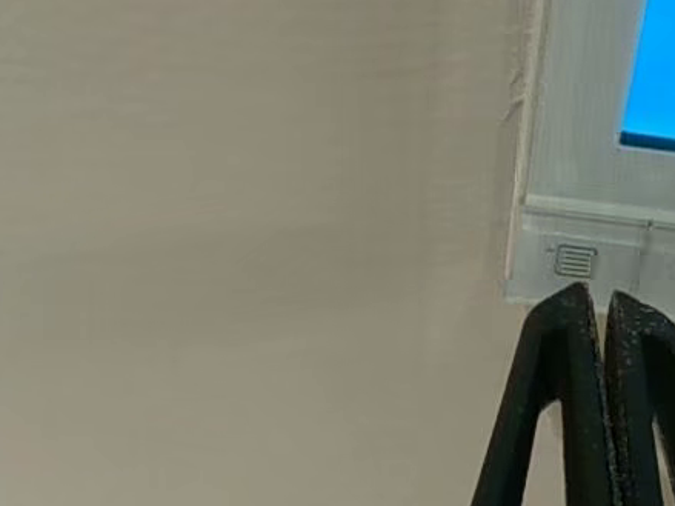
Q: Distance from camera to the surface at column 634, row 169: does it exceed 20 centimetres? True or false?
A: false
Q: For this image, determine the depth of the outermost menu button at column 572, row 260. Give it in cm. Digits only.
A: 11.9
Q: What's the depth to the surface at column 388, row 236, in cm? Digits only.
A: 14.4
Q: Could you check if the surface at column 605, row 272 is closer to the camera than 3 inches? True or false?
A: false
